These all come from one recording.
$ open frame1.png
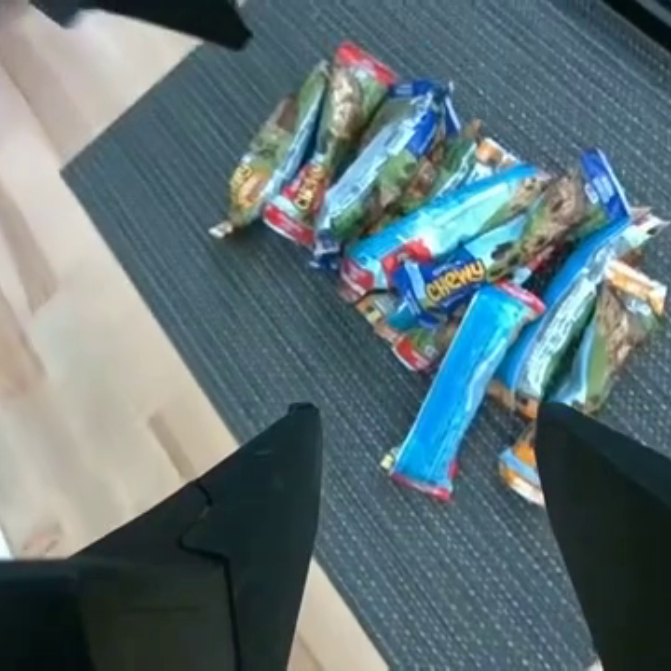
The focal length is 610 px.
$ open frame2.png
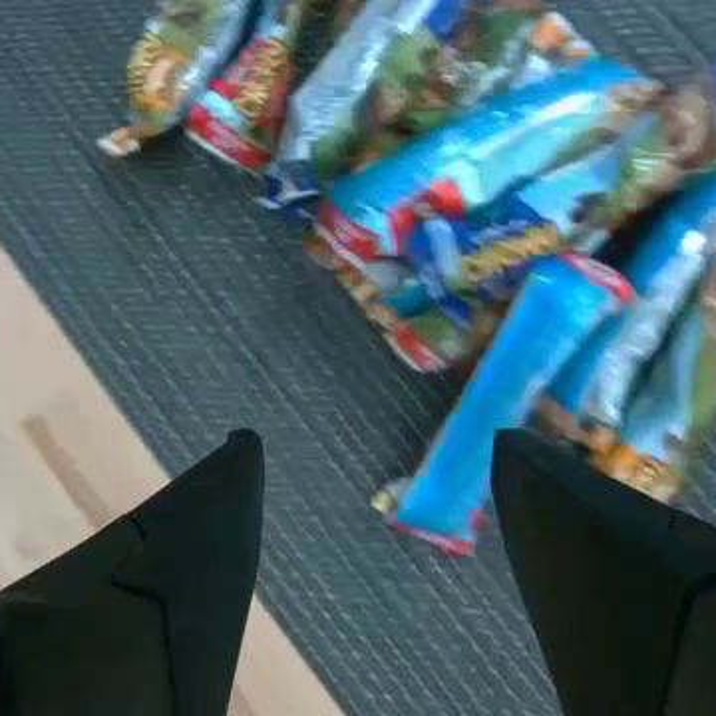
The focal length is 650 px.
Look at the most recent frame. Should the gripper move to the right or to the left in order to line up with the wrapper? left
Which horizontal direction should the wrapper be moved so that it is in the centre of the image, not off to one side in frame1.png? left
